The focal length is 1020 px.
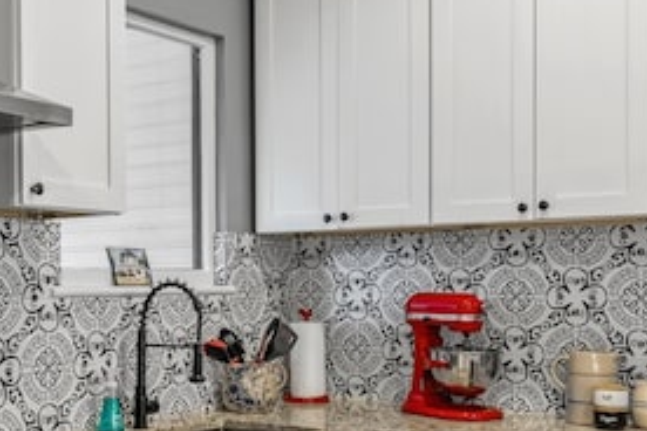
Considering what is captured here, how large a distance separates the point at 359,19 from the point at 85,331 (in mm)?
1416

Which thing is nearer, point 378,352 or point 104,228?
point 104,228

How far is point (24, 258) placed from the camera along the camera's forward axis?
8.89 feet

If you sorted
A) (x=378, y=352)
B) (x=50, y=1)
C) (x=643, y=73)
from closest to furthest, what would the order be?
1. (x=50, y=1)
2. (x=643, y=73)
3. (x=378, y=352)

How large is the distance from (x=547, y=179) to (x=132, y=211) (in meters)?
1.32

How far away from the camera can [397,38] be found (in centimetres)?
346

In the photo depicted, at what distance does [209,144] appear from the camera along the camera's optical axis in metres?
3.63

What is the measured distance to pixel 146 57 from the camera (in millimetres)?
3478

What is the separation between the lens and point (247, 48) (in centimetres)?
377

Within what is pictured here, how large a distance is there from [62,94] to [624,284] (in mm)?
1885

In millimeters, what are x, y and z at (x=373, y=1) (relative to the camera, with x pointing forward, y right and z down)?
(3503, 158, -706)

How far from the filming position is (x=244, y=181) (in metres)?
3.73

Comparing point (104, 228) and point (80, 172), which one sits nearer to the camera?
point (80, 172)

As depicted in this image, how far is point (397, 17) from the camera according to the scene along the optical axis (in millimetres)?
3461

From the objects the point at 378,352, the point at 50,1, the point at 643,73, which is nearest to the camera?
the point at 50,1

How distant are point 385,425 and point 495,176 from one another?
84 centimetres

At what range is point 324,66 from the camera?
3591 millimetres

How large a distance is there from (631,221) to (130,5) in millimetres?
1687

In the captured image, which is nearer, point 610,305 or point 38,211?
point 38,211

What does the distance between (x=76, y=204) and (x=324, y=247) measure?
1539mm

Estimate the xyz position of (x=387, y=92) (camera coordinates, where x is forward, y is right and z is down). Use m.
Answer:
(3.47, 0.21, -0.40)

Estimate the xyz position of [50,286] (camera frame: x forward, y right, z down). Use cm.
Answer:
(279, -76, 20)

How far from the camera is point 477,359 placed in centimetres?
330
